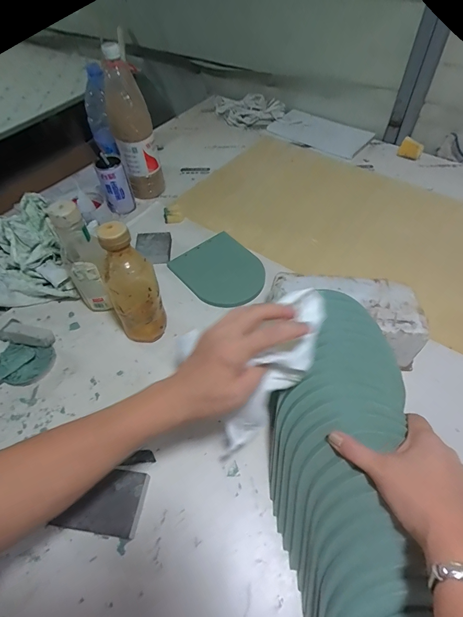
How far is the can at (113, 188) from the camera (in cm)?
77.0
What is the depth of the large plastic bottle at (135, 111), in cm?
74.5
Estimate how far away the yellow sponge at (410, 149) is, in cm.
91.8
